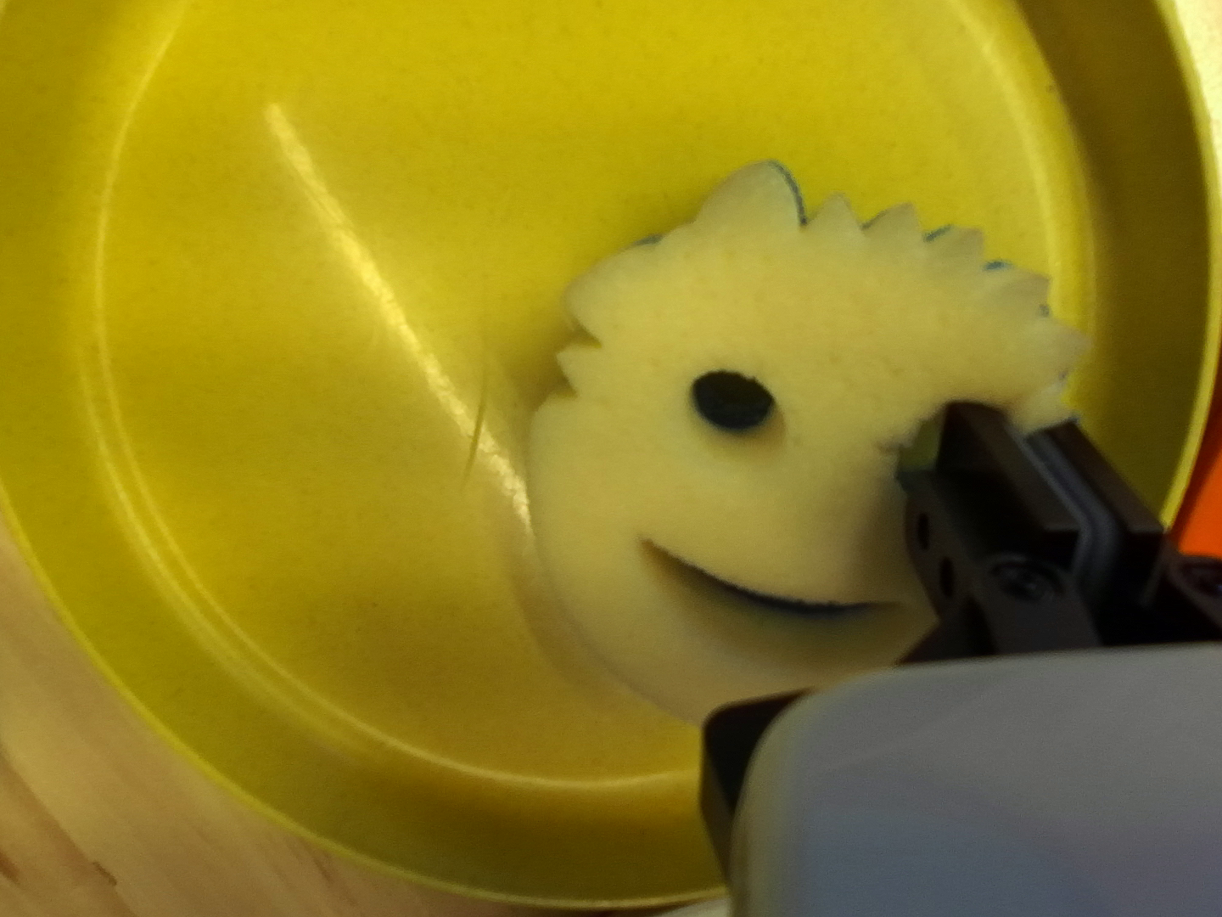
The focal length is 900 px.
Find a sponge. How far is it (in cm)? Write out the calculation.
Pixel: (641, 449)
Opposite edges: (612, 669), (912, 207)
Size in the image = √((912 − 612)² + (669 − 207)²) = 551 px
Real size ≈ 9.8 cm
Distance = focal length × real size ÷ size in the image = 900 × 9.8 ÷ 551 = 16.0 cm
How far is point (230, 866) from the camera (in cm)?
23.9
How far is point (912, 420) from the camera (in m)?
0.147
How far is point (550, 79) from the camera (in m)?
0.187
